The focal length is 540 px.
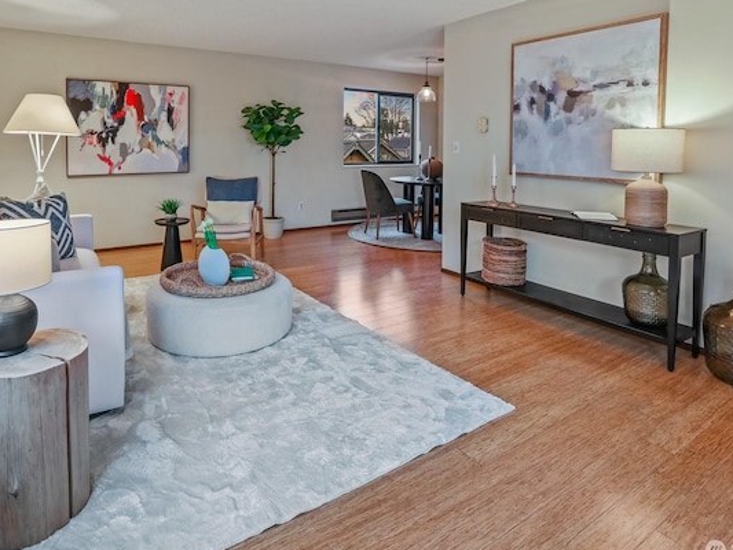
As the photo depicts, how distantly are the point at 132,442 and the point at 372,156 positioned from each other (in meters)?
6.94

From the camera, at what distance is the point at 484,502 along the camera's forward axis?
6.33ft

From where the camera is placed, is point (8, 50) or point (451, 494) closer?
point (451, 494)

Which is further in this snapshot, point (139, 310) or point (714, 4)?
point (139, 310)

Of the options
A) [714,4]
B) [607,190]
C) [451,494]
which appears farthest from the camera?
[607,190]

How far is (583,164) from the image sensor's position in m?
3.93

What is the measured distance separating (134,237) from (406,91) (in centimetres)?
471

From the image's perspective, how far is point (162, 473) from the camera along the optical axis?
2033 millimetres

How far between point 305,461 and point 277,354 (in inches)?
44.8

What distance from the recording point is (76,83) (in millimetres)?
5915

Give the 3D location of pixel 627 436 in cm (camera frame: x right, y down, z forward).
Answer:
(114, 71, 237)

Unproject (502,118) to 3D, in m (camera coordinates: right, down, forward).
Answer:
(1.14, -1.31, 4.57)

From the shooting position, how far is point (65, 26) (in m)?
5.41

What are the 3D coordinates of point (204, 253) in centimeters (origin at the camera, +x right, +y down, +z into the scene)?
(-100, -13, 335)

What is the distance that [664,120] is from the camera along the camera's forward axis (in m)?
3.36

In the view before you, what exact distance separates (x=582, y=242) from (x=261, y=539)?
323cm

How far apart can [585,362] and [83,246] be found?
3.74 m

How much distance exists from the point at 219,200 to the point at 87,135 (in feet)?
5.32

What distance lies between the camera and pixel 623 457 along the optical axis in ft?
7.24

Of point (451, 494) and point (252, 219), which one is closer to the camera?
point (451, 494)

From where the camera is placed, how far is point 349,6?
4.51 m

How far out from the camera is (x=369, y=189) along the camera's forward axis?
711 centimetres

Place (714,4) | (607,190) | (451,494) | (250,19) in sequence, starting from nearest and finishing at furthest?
(451,494)
(714,4)
(607,190)
(250,19)
